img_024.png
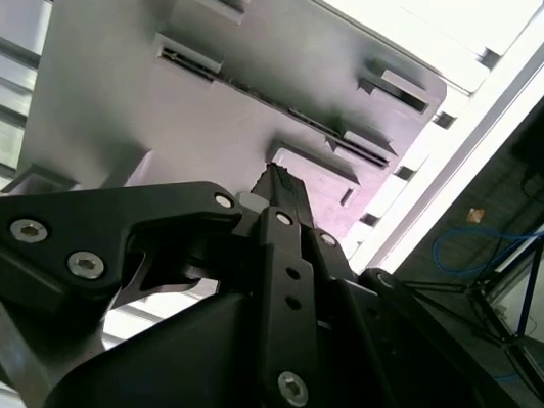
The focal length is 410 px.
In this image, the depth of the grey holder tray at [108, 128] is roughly 9.6 inches.
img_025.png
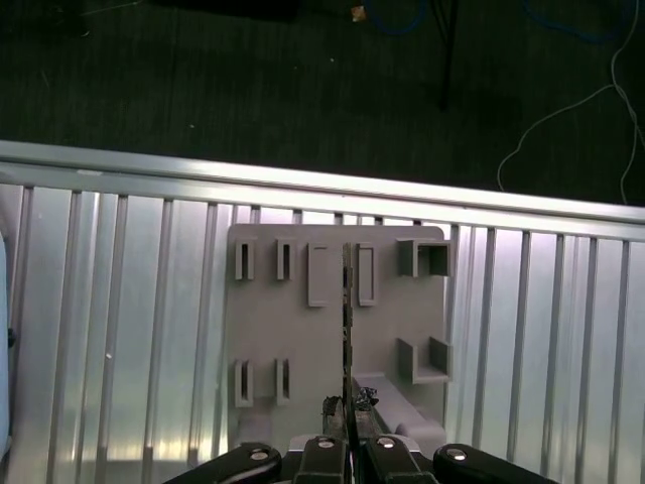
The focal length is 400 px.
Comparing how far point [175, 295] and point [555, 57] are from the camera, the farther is point [555, 57].
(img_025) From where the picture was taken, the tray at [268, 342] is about 14.5 inches away.
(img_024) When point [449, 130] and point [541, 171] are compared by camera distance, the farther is point [541, 171].
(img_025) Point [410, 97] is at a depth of 49.0 inches.
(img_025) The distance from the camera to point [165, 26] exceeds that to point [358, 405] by 38.7 inches.
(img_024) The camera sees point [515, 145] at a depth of 44.9 inches.
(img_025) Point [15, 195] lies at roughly 13.5 inches from the camera.
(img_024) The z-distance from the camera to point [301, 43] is 8.9 inches.
